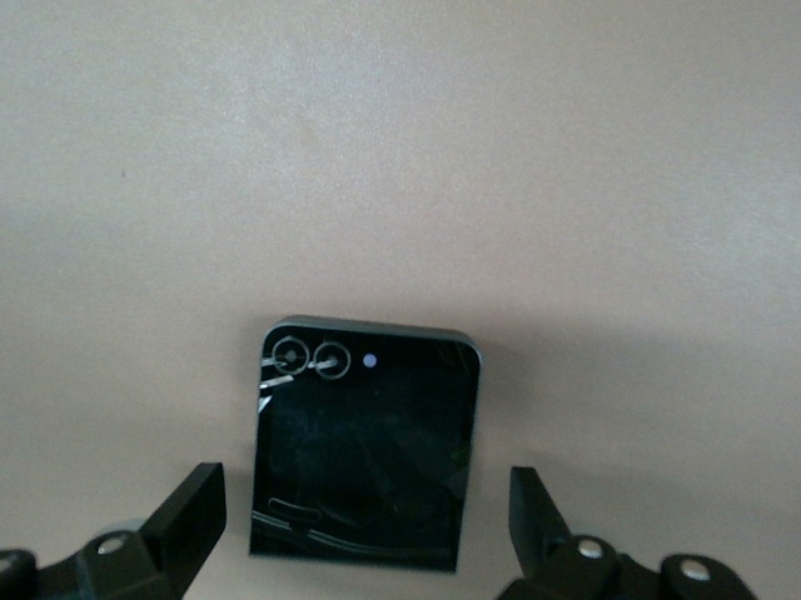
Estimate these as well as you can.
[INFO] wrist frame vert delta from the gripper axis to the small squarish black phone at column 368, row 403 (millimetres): 28 up
